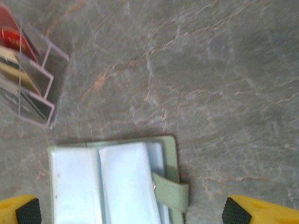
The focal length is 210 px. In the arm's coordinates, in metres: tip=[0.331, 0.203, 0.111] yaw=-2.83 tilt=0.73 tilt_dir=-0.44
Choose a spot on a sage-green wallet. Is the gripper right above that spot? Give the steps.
Sage-green wallet: at (118, 194)
Going straight down, the gripper lands at: (194, 170)
Error right in the picture ~ -0.066 m
Error up in the picture ~ -0.027 m
Picture right, in the arm's axes = (cos(yaw), sin(yaw)) = (cos(-2.83), sin(-2.83)) = (-0.952, -0.307)
Picture up, in the arm's axes = (-sin(yaw), cos(yaw)) = (0.307, -0.952)
Move = error right * picture right + error up * picture up = -0.066 * (-0.952, -0.307) + (-0.027) * (0.307, -0.952) = (0.055, 0.046) m
Target = tip + move = (0.331, 0.203) + (0.055, 0.046) = (0.386, 0.249) m
Length of the move = sqrt(0.055**2 + 0.046**2) = 0.072 m
Lined up (within 0.02 m)? 0.072 >= 0.02, so no
